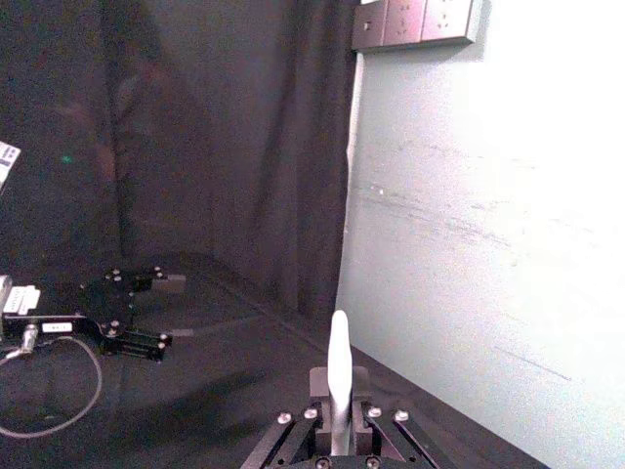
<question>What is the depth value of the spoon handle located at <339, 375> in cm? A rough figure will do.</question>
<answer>about 14 cm</answer>
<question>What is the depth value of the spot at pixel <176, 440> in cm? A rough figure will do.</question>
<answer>about 36 cm</answer>
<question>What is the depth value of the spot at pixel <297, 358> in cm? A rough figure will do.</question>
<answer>about 51 cm</answer>
